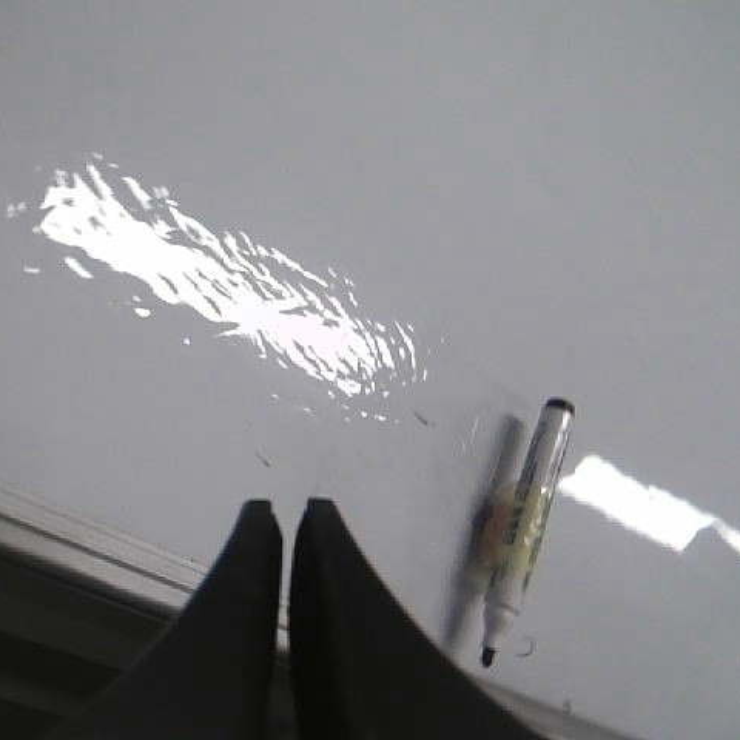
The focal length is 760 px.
Q: Measure the width of the marker at (523, 535) from the image.
A: ~1.8 centimetres
Q: What is the longest measurement of the marker at (523, 535)?
A: ~13.4 centimetres
Q: Guess how far the marker at (523, 535) is from the lens.
A: ~34.6 centimetres
